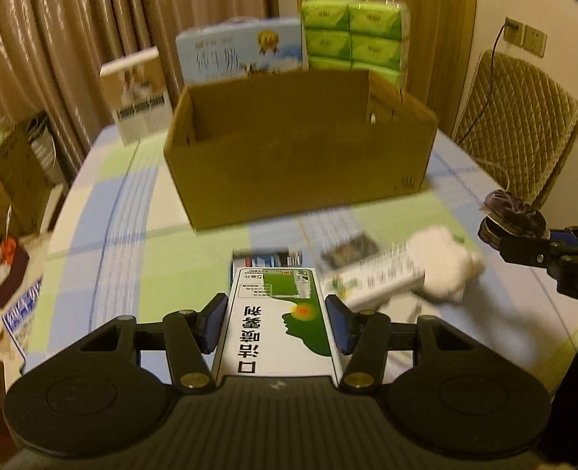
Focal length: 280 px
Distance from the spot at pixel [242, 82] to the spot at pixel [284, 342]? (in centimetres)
43.1
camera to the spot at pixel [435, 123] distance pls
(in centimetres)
30.1
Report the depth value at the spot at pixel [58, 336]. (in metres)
0.248
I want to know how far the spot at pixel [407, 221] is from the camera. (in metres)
0.361
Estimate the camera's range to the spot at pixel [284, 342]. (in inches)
3.9
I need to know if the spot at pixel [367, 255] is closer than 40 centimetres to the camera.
Yes.
